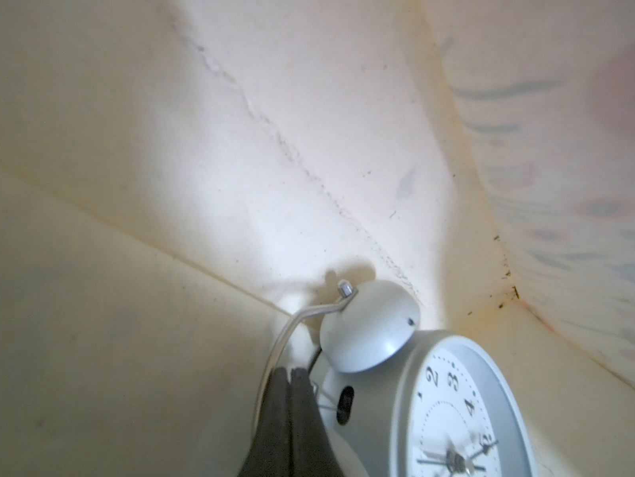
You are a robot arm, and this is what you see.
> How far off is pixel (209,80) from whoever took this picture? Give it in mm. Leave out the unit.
74
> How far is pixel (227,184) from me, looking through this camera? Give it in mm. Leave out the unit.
88
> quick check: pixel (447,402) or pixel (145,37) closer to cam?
pixel (145,37)
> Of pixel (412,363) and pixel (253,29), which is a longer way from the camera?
pixel (412,363)
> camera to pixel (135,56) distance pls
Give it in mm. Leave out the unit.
65
